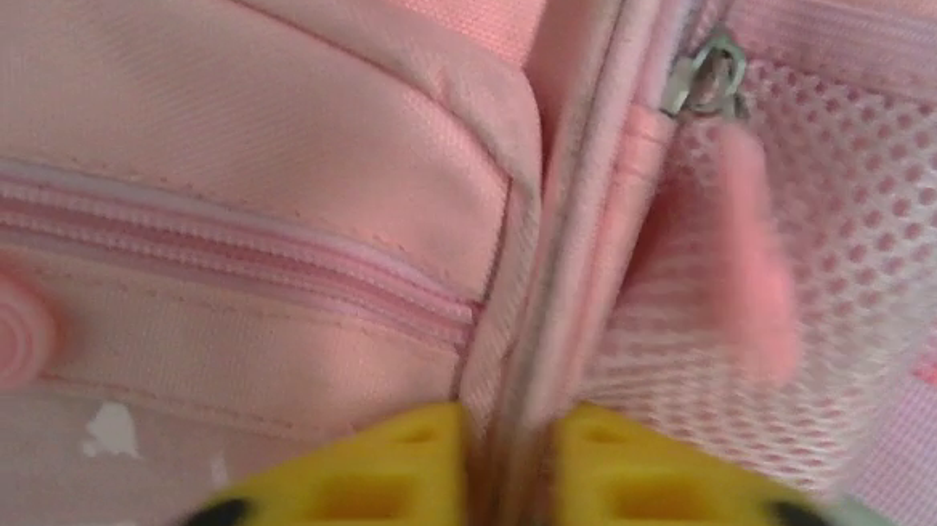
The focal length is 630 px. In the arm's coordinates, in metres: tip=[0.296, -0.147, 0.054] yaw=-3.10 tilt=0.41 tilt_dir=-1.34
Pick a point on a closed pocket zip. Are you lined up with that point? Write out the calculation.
Closed pocket zip: pixel (241, 257)
Going straight down, the gripper lands at: (508, 436)
Error right in the image ≈ -0.038 m
Error up in the image ≈ 0.028 m
Image right, in the arm's axes = (cos(yaw), sin(yaw)) = (cos(-3.10), sin(-3.10)) = (-0.999, -0.042)
Image up, in the arm's axes = (-sin(yaw), cos(yaw)) = (0.042, -0.999)
Move = error right × image right + error up × image up = -0.038 × (-0.999, -0.042) + 0.028 × (0.042, -0.999) = (0.039, -0.026) m
Target = tip + move = (0.296, -0.147) + (0.039, -0.026) = (0.335, -0.173) m
Length of the move = √(0.039² + (-0.026)²) = 0.047 m
Lined up (within 0.02 m)? 0.047 ≥ 0.02, so no
